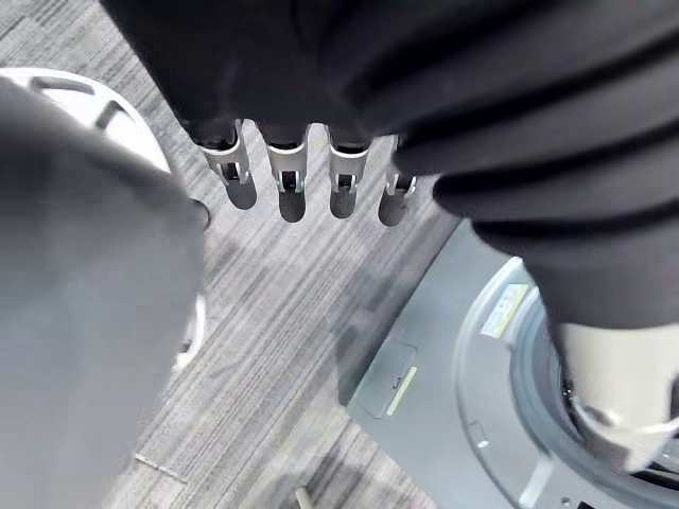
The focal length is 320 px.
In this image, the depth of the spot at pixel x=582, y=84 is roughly 0.042 m.
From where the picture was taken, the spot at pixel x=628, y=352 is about 0.068 m away.
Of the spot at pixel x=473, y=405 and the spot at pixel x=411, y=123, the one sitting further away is the spot at pixel x=473, y=405.
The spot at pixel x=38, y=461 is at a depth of 0.078 m.
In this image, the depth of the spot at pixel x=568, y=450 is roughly 0.320 m.
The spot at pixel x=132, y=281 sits 0.095 m from the camera.
